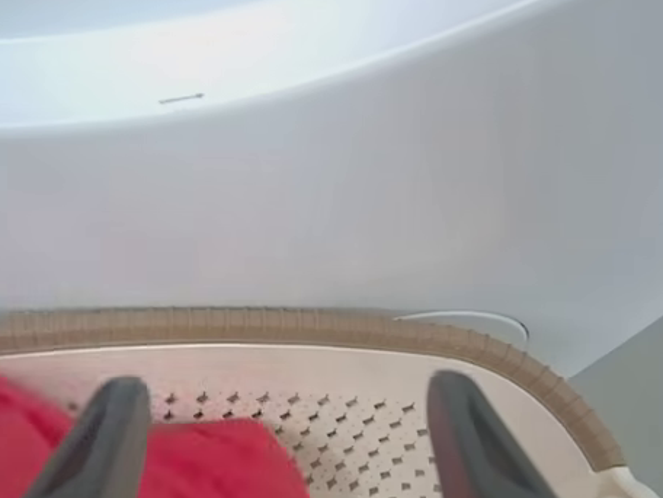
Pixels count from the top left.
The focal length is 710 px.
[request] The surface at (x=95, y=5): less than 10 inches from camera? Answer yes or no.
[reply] yes
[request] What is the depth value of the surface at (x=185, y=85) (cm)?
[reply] Approximately 17.1 centimeters.
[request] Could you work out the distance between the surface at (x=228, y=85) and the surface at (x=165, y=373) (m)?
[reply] That's roughly 0.135 meters.
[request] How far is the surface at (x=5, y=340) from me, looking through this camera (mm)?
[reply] Approximately 244 millimeters.
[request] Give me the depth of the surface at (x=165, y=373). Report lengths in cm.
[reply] It's 26.7 centimeters away.
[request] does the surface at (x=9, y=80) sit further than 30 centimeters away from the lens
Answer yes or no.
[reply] no
